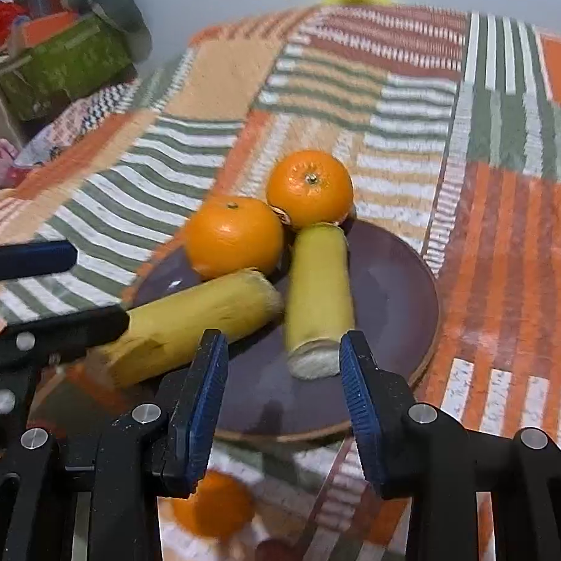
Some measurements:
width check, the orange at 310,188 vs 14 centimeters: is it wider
No.
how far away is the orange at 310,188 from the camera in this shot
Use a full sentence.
The depth of the orange at 310,188 is 25.2 centimeters.
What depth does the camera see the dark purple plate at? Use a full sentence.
From where the picture was taken, the dark purple plate is about 22.2 centimeters away.
